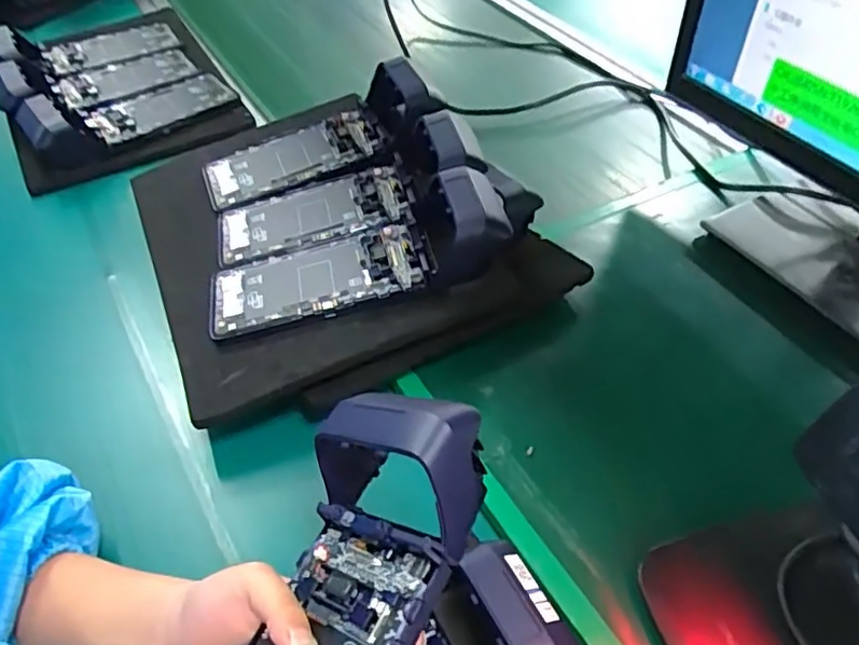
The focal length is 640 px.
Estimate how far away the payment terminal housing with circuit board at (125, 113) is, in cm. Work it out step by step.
Endpoints: (19, 126), (237, 95)
Actual span ≈ 22.9 cm
Span in pixels = sqrt((237 - 19)^2 + (126 - 95)^2) = 220 px
Distance from the camera = focal length * actual span / span in pixels = 640 * 22.9 / 220 = 66.6 cm
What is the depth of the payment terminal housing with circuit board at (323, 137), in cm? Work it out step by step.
Endpoints: (214, 210), (427, 86)
Actual span ≈ 21.9 cm
Span in pixels = sqrt((427 - 214)^2 + (210 - 86)^2) = 246 px
Distance from the camera = focal length * actual span / span in pixels = 640 * 21.9 / 246 = 57.0 cm
